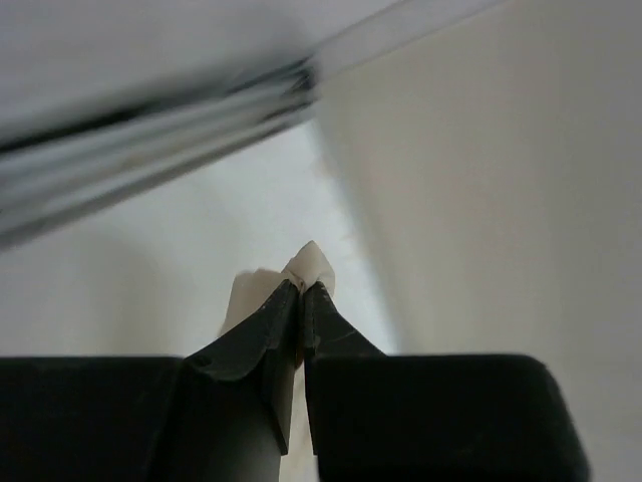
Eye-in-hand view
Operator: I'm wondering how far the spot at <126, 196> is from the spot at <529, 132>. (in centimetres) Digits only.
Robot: 35.5
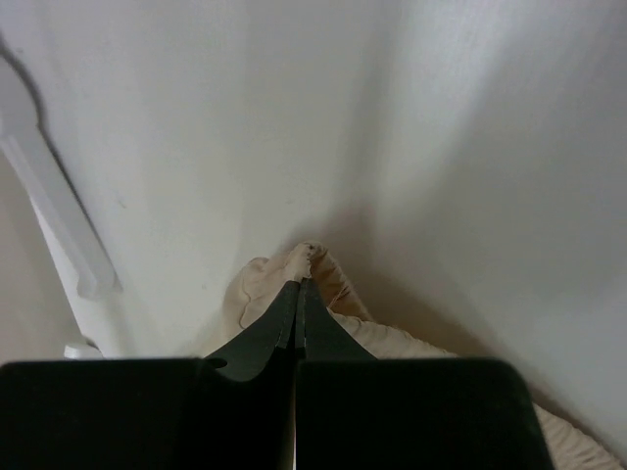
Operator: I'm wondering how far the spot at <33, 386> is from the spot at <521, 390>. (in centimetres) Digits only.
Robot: 4.1
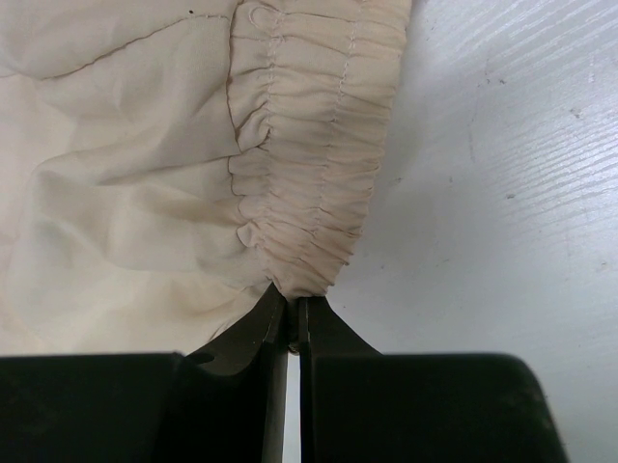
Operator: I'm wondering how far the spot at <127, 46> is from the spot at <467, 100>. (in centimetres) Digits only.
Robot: 12.8
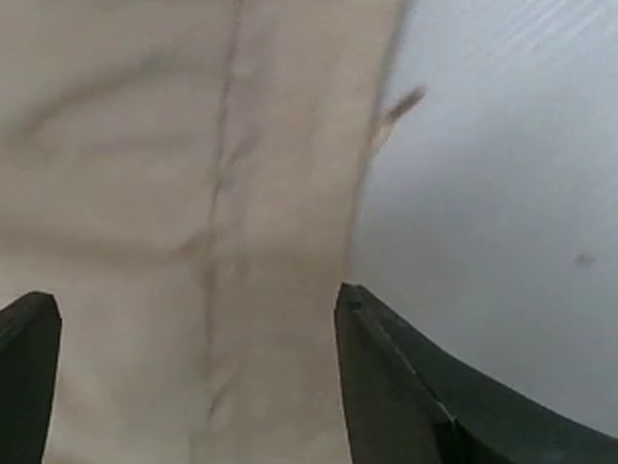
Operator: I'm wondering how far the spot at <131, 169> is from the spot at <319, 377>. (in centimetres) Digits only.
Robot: 10.0
